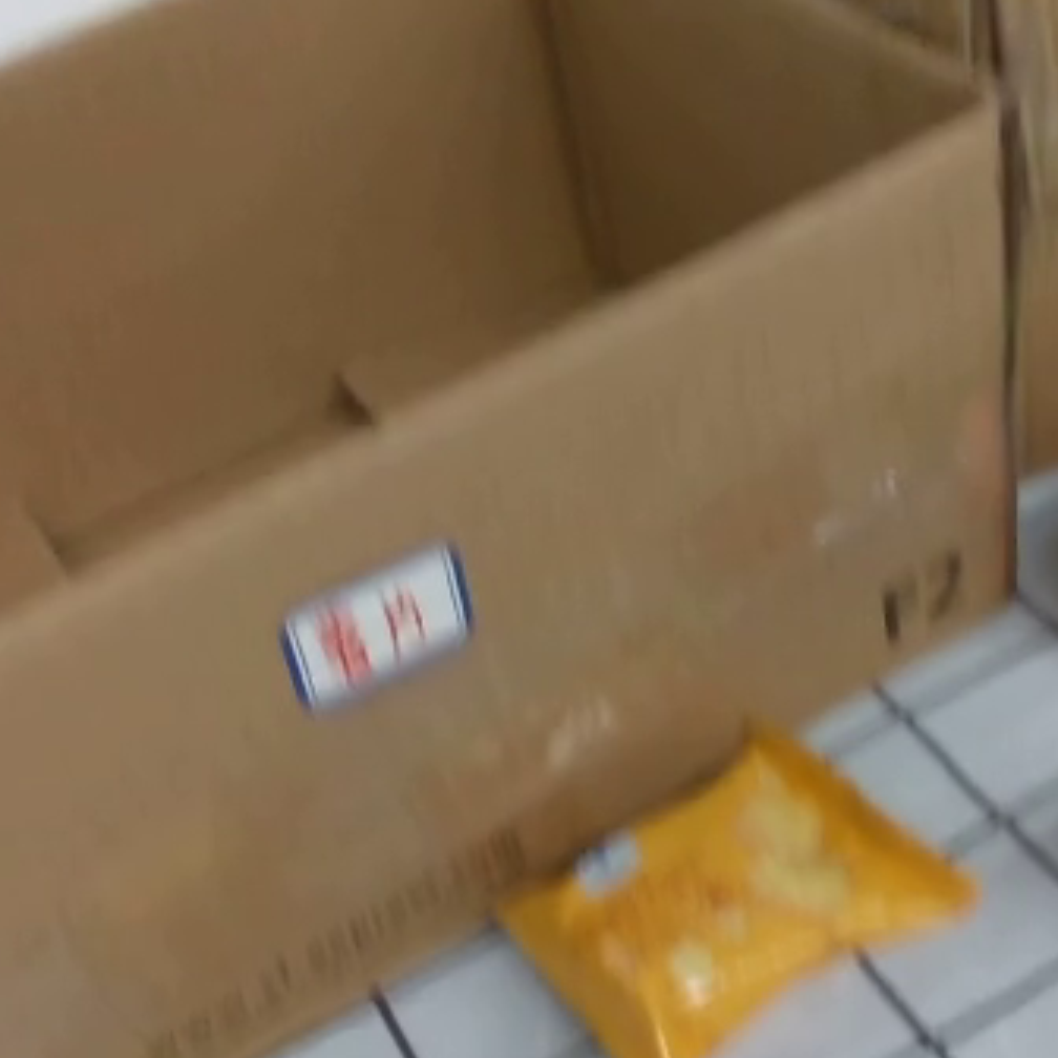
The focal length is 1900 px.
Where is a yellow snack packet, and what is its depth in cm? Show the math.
Position in the image: (773, 873)
Edges: (581, 1015), (876, 809)
Span in pixels = √((876 − 581)² + (1015 − 809)²) = 360 px
Actual span ≈ 7.8 cm
Distance = focal length × actual span / span in pixels = 1900 × 7.8 / 360 = 41.2 cm
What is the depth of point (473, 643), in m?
0.375
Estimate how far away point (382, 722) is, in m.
0.375
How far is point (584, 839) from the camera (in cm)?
43.7
